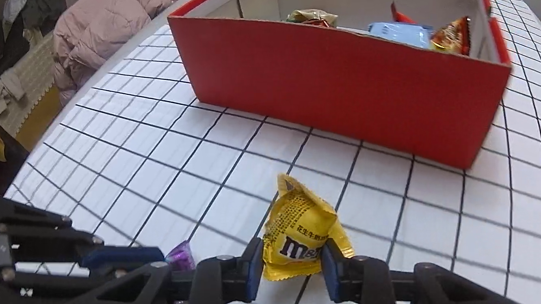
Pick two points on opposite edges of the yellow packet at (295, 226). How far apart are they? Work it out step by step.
Real size ~ 3.7 cm
Edge pixels: (265, 227), (341, 225)
Apparent size = sqrt((341 - 265)**2 + (227 - 225)**2) = 76 px
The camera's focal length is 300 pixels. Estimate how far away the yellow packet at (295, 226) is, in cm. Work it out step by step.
Distance = focal length * real size / apparent size = 300 * 3.7 / 76 = 14.6 cm
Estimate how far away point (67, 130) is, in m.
0.33
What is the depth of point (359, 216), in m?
0.22
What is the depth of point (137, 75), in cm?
37.8
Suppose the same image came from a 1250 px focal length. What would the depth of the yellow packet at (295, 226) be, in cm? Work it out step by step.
Distance = focal length * real size / apparent size = 1250 * 3.7 / 76 = 60.9 cm
